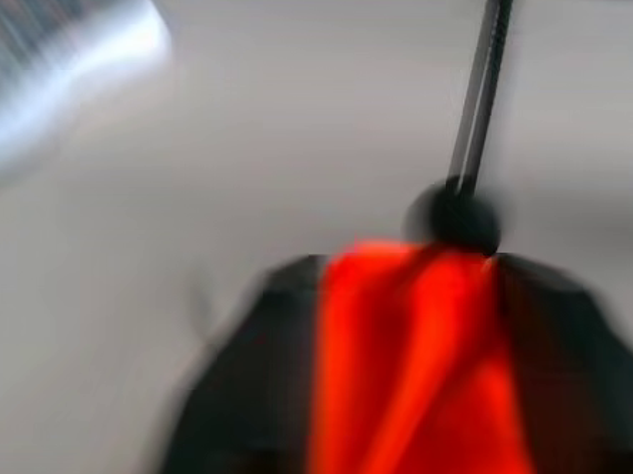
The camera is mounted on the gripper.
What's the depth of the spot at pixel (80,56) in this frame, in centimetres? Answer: 40.3 cm
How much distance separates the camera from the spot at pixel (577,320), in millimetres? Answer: 75 mm
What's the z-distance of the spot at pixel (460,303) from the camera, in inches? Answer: 3.7 in
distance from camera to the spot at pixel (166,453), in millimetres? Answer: 68 mm
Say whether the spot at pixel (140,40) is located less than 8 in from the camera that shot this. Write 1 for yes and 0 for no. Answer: 0
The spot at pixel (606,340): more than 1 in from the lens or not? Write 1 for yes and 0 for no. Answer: 1
